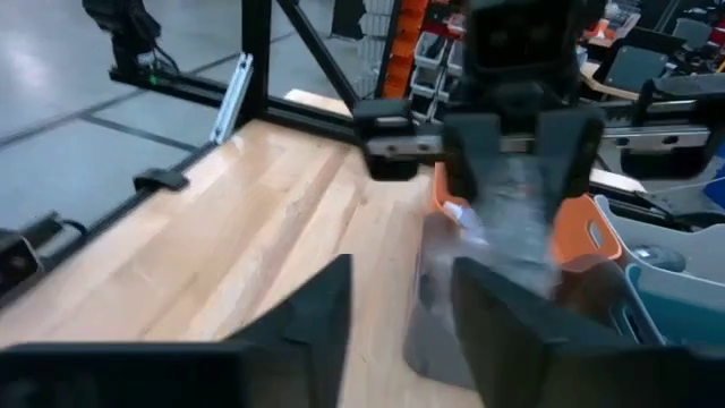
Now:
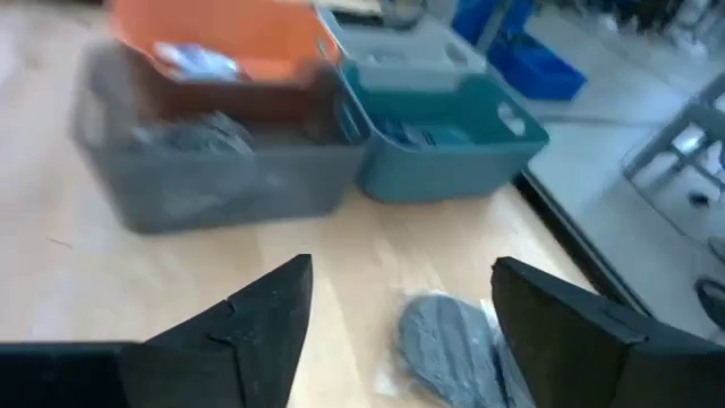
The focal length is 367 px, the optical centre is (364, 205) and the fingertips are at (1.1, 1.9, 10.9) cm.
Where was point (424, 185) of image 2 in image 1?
out of view
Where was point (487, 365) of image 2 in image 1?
out of view
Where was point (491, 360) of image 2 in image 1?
out of view
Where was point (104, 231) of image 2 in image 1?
[391, 357]
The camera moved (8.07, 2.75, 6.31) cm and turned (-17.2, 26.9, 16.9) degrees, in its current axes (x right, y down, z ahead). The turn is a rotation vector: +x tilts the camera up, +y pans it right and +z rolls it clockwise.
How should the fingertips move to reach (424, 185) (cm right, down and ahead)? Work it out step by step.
Same point in image 1: out of view, so can't triangulate
Estimated depth ≈ 33.9 cm
Right of the camera = (x − centre x) × depth / focal length = (424 − 364) × 33.9 / 367 = 5.5 cm
Down from the camera = (y − centre y) × depth / focal length = (185 − 205) × 33.9 / 367 = -1.8 cm
From the fingertips = (right, down, depth) − fingertips = (5.5, -1.8, 33.9) − (1.1, 1.9, 10.9) = (4.4, -3.7, 23.0) cm
Would the fingertips close on that exact spot? no
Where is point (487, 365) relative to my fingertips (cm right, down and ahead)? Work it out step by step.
Same point in image 1: out of view, so can't triangulate
Estimated depth ≈ 25.5 cm
Right of the camera = (x − centre x) × depth / focal length = (487 − 364) × 25.5 / 367 = 8.5 cm
Down from the camera = (y − centre y) × depth / focal length = (365 − 205) × 25.5 / 367 = 11.1 cm
From the fingertips = (right, down, depth) − fingertips = (8.5, 11.1, 25.5) − (1.1, 1.9, 10.9) = (7.4, 9.2, 14.6) cm
Would the fingertips close on that exact spot? no
